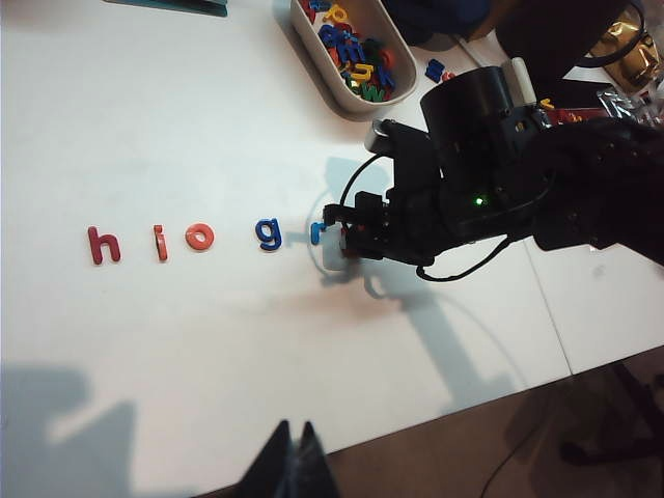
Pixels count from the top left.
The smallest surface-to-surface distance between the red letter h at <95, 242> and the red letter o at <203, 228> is 55mm.
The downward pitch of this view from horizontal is 58 deg.
